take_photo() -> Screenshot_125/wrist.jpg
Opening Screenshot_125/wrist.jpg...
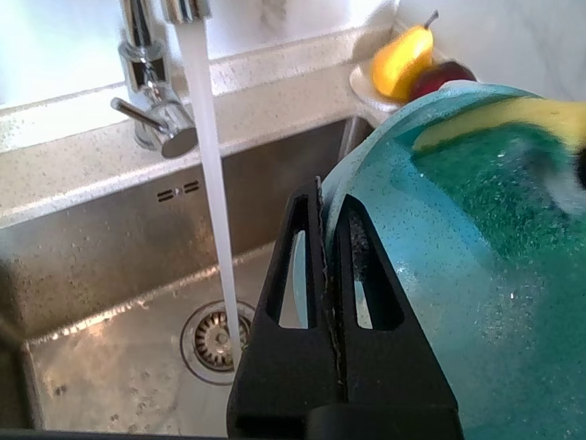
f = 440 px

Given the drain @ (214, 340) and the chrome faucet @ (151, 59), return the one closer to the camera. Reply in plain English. Of the drain @ (214, 340) and the chrome faucet @ (151, 59), the camera is closer to the chrome faucet.
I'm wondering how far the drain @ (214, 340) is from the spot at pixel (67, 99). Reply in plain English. Going straight from the spot at pixel (67, 99) to the drain @ (214, 340) covers 331 mm.
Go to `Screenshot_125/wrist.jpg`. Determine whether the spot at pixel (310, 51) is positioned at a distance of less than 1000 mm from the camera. yes
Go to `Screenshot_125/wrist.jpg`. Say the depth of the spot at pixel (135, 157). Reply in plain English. The picture puts the spot at pixel (135, 157) at a depth of 466 mm.
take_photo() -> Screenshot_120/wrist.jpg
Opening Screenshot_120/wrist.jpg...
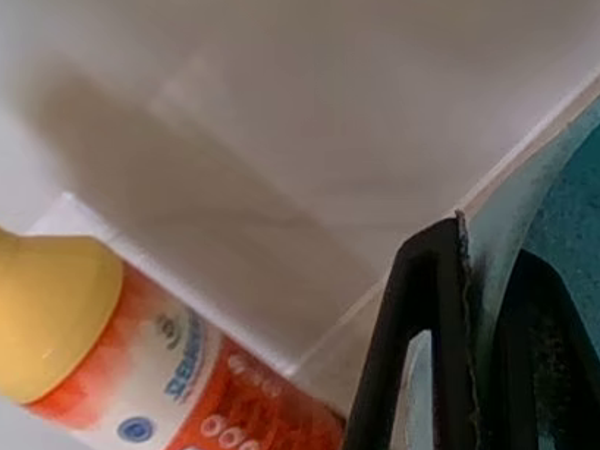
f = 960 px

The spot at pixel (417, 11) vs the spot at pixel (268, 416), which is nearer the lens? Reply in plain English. For the spot at pixel (417, 11) versus the spot at pixel (268, 416), closer to the camera is the spot at pixel (268, 416).
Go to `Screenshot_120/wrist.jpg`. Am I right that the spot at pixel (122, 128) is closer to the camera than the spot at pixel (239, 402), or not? no
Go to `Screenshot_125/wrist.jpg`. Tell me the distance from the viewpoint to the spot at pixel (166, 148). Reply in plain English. The distance between the camera and the spot at pixel (166, 148) comes out to 410 mm.
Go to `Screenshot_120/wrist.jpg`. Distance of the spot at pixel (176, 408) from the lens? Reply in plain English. The range from the camera to the spot at pixel (176, 408) is 315 mm.
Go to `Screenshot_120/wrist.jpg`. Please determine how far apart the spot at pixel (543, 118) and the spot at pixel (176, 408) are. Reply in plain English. A string stretched from the spot at pixel (543, 118) to the spot at pixel (176, 408) would measure 228 mm.
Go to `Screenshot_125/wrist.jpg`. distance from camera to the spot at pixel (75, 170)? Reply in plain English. The spot at pixel (75, 170) sits 449 mm from the camera.
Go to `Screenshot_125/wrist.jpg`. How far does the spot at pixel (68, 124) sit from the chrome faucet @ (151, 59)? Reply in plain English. The Euclidean distance from the chrome faucet @ (151, 59) to the spot at pixel (68, 124) measures 135 mm.
